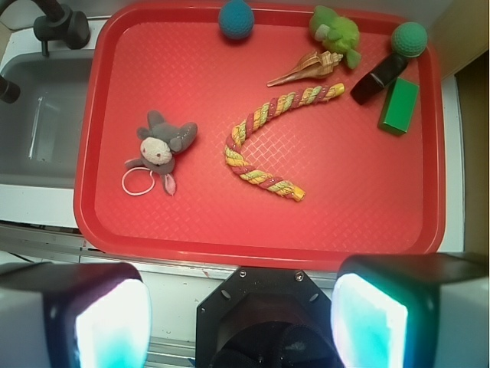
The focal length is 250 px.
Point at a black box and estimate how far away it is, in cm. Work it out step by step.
Position in the image: (378, 77)
Opposite edges: (354, 100), (403, 57)
Size in pixels = sqrt((403 - 354)^2 + (100 - 57)^2) = 65 px
Physical size ≈ 6.5 cm
Distance = focal length * physical size / size in pixels = 250 * 6.5 / 65 = 25.0 cm
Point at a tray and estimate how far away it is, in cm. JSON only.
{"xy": [253, 248], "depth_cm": 27.1}
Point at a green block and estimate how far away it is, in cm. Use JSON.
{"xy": [398, 106], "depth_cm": 27.3}
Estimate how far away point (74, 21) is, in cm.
28.3
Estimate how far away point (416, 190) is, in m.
0.277
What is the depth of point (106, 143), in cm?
29.2
